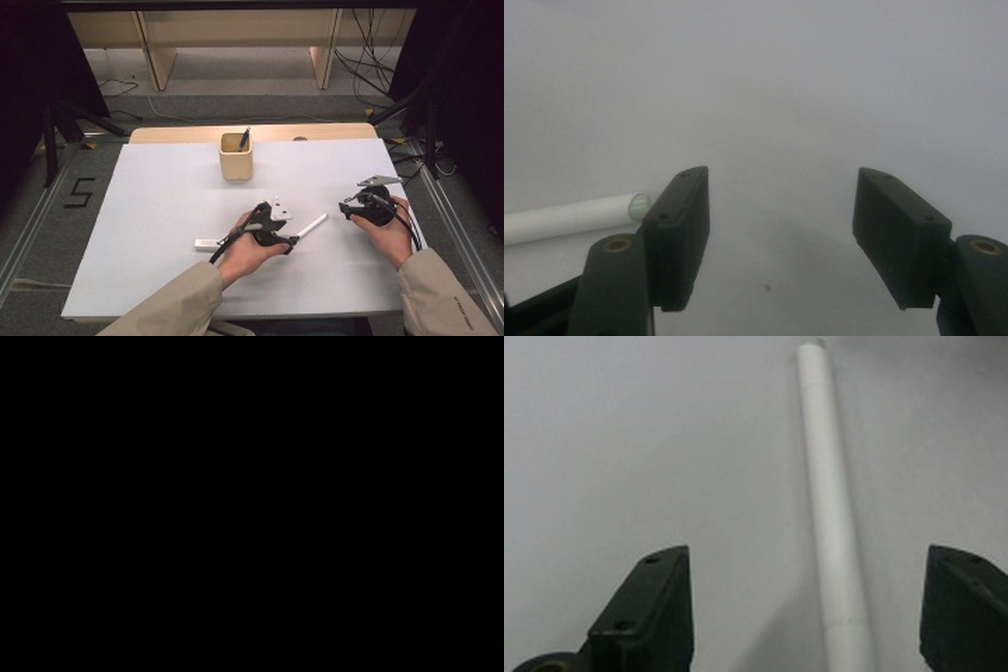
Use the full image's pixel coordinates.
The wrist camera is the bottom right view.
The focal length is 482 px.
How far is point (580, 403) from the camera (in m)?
0.187
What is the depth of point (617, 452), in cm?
17.5
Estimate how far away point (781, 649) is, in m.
0.139
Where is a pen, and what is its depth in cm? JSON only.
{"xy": [834, 538], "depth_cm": 15.2}
